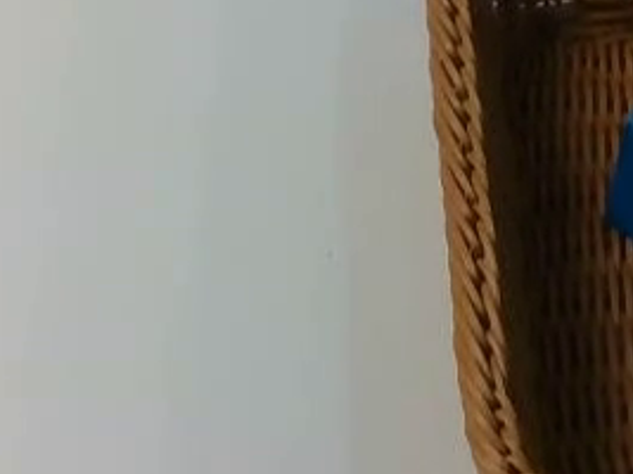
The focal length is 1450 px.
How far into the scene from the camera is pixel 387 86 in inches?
23.13

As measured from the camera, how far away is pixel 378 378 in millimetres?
490

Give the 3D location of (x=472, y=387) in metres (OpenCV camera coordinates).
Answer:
(0.044, 0.043, 0.410)

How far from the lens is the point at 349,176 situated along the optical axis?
553mm

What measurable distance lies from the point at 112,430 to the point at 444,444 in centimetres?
10.8

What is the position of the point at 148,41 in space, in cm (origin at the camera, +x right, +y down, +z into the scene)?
(-6.8, -8.0, 60.5)

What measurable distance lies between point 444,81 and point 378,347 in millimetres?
94

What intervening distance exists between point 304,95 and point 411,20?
6.5cm

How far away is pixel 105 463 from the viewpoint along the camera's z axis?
1.534 feet

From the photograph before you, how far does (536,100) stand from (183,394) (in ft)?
0.615

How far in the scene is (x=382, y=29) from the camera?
0.611 meters

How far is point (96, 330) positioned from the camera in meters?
0.504

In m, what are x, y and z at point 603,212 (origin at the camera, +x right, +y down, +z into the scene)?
(0.105, -0.009, 0.527)

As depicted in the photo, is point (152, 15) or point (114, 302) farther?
point (152, 15)

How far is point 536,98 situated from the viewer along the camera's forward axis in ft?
1.869

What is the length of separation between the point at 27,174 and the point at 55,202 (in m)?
0.019

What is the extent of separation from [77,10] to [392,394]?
0.233 metres

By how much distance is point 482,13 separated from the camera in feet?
1.834

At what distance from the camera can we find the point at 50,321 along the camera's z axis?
50.7 cm
